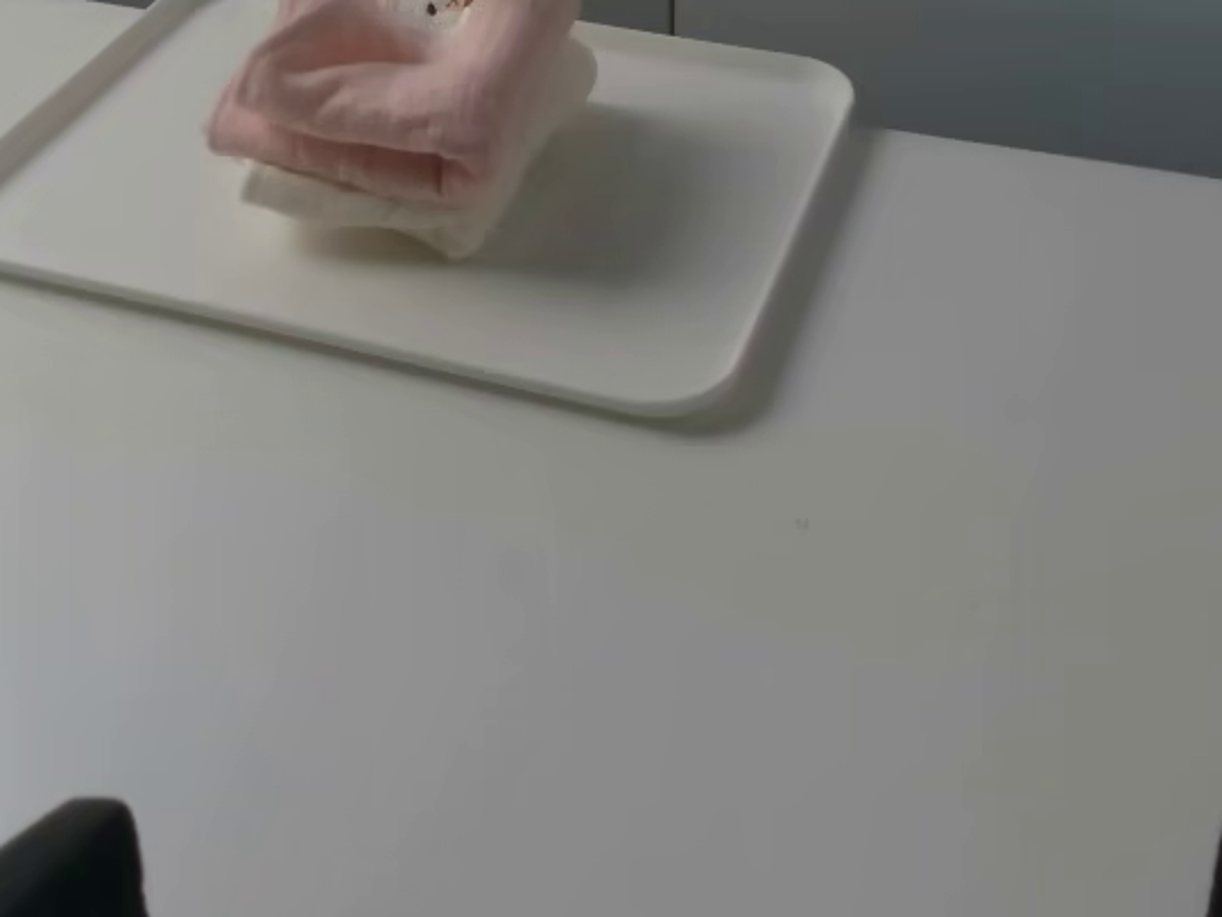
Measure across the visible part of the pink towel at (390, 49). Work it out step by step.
True size ~ 11.0 cm
Edges: (278, 19), (541, 90)
Size in the image = sqrt((541 - 278)**2 + (90 - 19)**2) = 272 px
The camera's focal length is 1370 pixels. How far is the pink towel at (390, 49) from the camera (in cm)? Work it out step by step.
Distance from the camera = focal length * true size / size in the image = 1370 * 11.0 / 272 = 55.4 cm
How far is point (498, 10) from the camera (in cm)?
57.7
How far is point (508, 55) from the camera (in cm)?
56.4
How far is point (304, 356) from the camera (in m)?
0.542
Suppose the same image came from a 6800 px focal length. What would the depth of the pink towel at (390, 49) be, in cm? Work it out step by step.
Distance from the camera = focal length * true size / size in the image = 6800 * 11.0 / 272 = 275.0 cm
